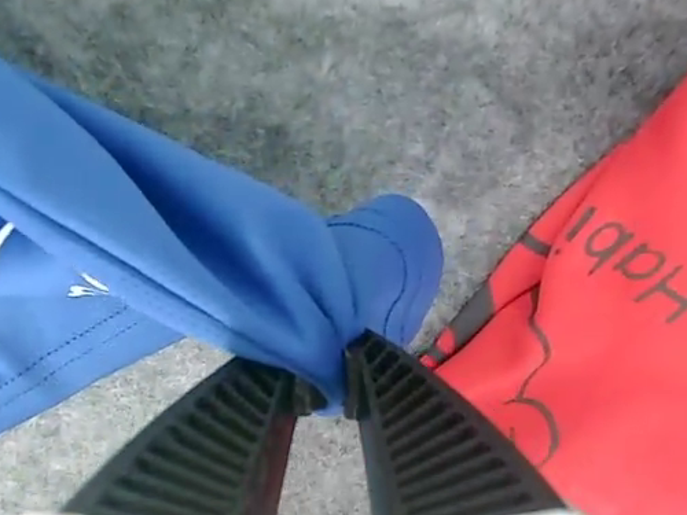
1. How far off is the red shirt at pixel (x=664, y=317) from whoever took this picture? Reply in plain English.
About 184 mm from the camera.
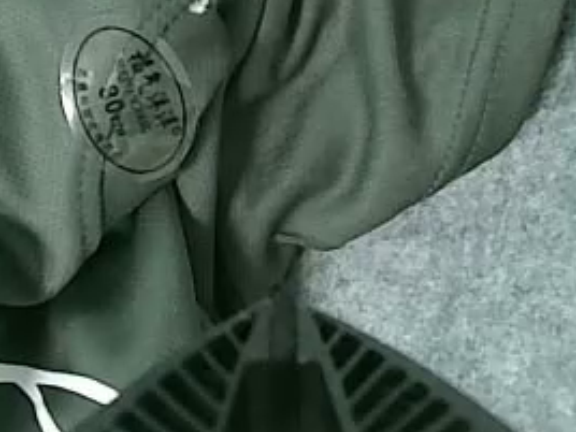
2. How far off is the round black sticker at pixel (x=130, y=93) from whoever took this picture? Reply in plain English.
About 201 mm from the camera.
